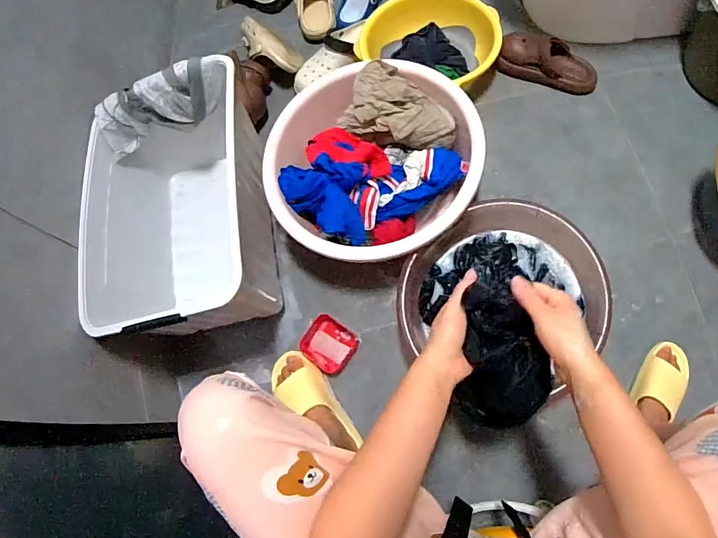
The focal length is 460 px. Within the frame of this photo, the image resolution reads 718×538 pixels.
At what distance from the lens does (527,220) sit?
0.743 m

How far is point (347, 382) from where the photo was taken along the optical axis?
811mm

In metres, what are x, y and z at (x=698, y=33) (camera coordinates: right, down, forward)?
(0.715, -0.517, 0.696)

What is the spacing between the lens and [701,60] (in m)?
0.729

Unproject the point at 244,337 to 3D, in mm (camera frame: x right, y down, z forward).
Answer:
(-220, 128, 844)

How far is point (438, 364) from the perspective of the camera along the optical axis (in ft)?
1.512

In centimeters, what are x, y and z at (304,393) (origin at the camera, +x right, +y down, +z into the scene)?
(-9.9, 21.1, 76.9)

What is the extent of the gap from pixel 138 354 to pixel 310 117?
21.16 inches

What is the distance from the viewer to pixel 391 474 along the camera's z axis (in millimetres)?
394

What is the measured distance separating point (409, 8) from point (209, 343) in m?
0.802

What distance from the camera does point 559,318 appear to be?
16.42 inches

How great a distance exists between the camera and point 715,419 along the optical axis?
33.6 cm

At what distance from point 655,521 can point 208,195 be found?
1.030 metres

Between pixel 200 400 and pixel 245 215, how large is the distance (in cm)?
54.8

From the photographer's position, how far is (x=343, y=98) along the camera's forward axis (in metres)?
0.823

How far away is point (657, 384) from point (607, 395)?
41.8 cm

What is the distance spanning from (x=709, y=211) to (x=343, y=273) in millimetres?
751

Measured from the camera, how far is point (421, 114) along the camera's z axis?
773 millimetres
